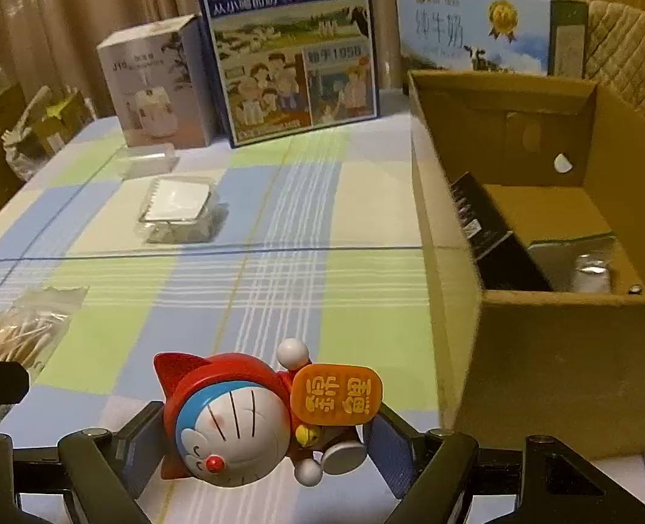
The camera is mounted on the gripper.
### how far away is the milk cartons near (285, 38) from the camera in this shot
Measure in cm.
53.4 cm

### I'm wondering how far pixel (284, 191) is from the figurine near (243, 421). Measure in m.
0.402 m

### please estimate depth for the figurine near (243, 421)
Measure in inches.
4.4 in

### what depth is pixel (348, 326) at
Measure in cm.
33.3 cm

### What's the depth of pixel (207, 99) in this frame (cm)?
60.3 cm

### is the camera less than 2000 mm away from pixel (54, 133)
yes

